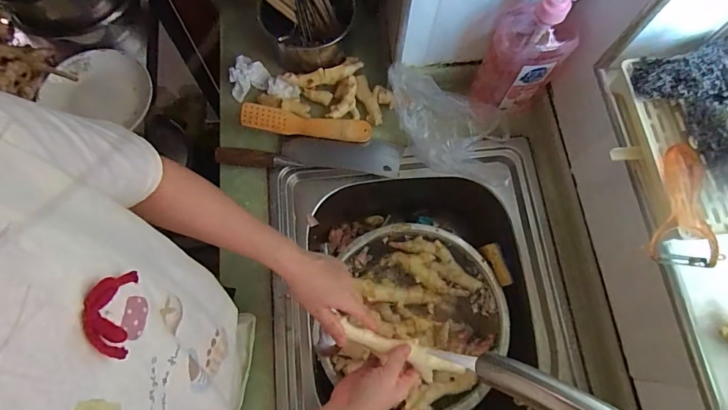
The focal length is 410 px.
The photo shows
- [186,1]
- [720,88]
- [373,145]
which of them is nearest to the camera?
[720,88]

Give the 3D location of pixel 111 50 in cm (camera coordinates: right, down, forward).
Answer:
(-43.5, -26.6, 70.7)

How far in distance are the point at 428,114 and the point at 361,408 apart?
0.431 meters

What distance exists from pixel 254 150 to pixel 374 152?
0.194m

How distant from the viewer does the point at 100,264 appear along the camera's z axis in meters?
0.275

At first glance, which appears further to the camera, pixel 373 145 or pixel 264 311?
pixel 373 145

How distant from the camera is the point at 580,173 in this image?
1.981 feet

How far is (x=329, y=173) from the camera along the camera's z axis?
2.213ft

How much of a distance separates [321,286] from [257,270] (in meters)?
0.161

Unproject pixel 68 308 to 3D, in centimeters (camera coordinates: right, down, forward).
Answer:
(-18.0, 6.3, 25.1)

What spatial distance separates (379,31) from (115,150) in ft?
1.802

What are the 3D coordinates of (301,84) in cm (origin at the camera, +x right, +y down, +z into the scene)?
(-10.3, -20.0, 68.4)

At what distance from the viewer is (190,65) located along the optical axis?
1.038 meters

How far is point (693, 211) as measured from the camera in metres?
0.426

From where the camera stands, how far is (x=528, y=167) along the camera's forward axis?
674 mm

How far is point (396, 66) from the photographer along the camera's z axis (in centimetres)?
62.1

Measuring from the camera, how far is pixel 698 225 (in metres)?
0.419

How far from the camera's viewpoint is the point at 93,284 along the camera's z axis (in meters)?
0.265

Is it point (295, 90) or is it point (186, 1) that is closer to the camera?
point (295, 90)

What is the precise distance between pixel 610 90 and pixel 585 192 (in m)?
0.151

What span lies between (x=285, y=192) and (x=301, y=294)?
0.231 metres

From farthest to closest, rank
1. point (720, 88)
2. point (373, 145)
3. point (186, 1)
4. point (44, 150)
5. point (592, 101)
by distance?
point (186, 1) > point (373, 145) > point (592, 101) > point (720, 88) > point (44, 150)

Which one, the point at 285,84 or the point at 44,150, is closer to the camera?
the point at 44,150
